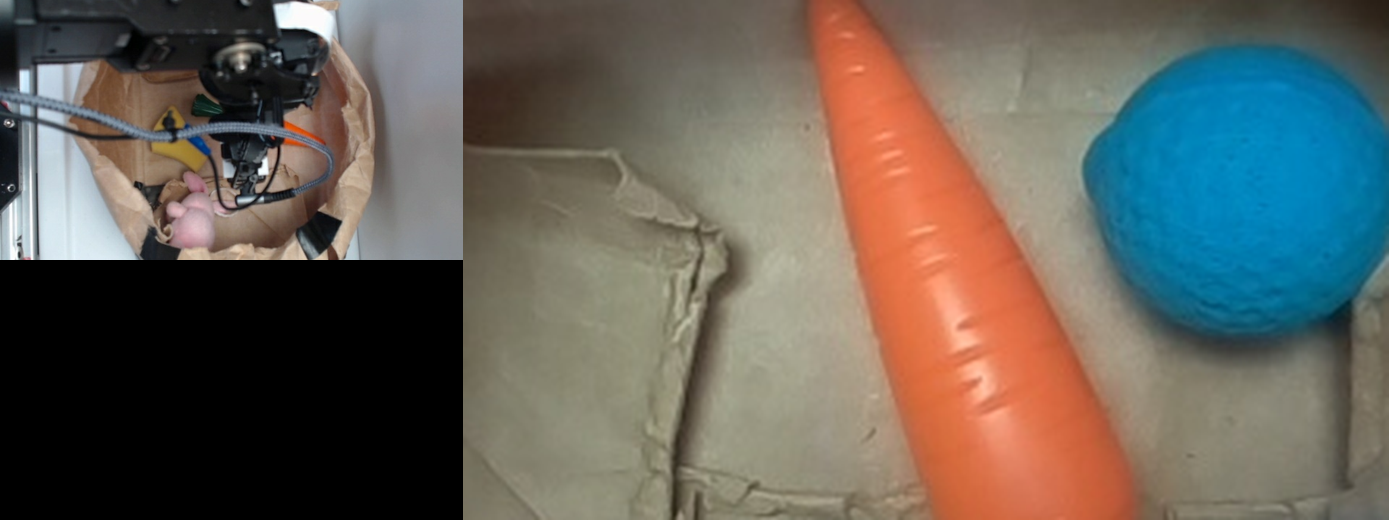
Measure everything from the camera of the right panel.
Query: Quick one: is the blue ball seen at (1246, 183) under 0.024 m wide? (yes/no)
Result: no
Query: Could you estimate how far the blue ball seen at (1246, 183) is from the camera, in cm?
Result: 13.4 cm
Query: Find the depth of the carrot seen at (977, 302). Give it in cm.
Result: 14.5 cm
